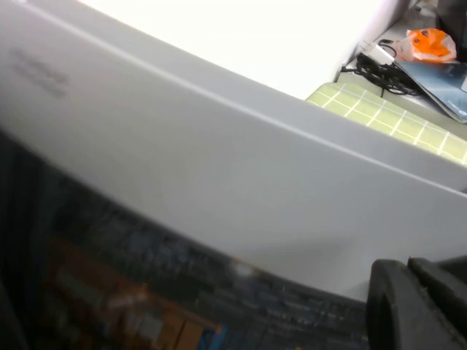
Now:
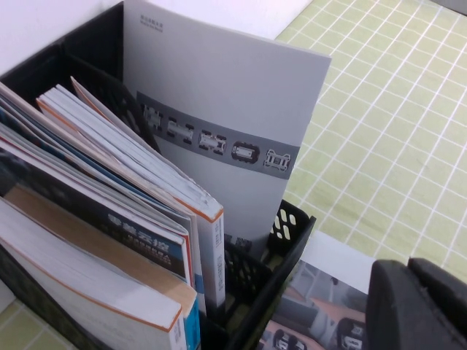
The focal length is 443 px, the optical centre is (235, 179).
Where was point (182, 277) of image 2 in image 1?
out of view
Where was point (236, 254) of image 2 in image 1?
out of view
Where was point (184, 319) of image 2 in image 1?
out of view
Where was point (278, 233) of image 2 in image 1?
out of view
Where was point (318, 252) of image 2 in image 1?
out of view
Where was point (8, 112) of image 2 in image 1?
out of view
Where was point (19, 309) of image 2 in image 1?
out of view
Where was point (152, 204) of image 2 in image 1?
out of view
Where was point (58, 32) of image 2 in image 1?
out of view
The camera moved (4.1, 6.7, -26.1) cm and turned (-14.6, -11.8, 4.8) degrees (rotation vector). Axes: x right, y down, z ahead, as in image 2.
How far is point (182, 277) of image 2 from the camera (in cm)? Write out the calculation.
Match in image 1: out of view, so can't triangulate
Estimated depth ≈ 28.1 cm
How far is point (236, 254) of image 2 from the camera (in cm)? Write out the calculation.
Match in image 1: out of view, so can't triangulate
Estimated depth ≈ 49.3 cm
